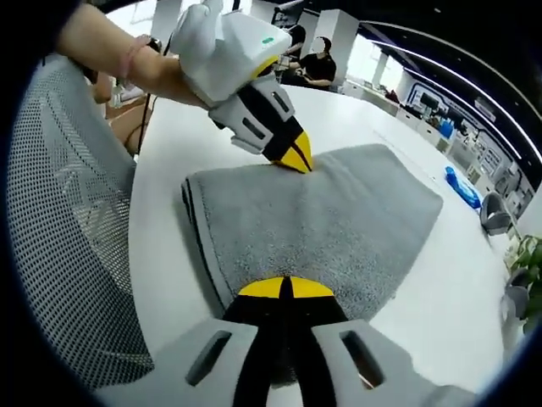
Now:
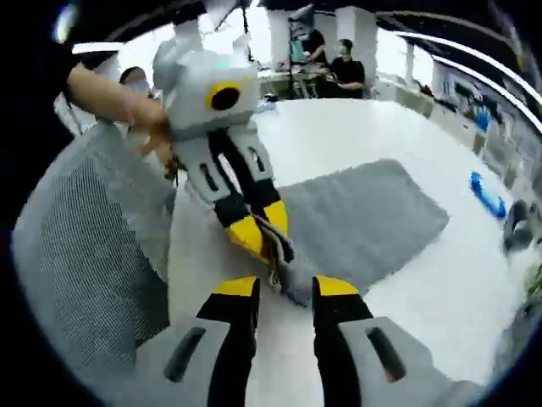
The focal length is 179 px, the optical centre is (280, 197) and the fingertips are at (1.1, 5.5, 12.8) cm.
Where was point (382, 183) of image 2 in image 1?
[379, 165]
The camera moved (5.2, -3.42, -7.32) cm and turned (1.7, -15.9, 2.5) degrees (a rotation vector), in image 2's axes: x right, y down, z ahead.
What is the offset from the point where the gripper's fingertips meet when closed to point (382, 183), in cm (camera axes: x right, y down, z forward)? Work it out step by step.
Match in image 1: (379, 165)
Lens distortion: noticeable, but triangulation still works here
Corrected for the turn = (379, 165) rotated by (-1.7, 15.9, -2.5) degrees = (455, 157)
Parallax in x = 455 - 382 = 73 px
Pixels from centre = 455 - 280 = 175 px
Depth = (focal length * move right - pixels from centre * move ahead) / parallax = (179 * 5.2 - 175 * (-7.32)) / 73 = (930.8 - (-1281)) / 73 = 2211.8 / 73 = 30.3 cm
Right of the camera: about 19.5 cm
Down from the camera: about -2.6 cm
From the fingertips = (right, down, depth) - fingertips = (19.5, -2.6, 30.3) - (1.1, 5.5, 12.8) = (18.4, -8.1, 17.5) cm
Between the fingers? no
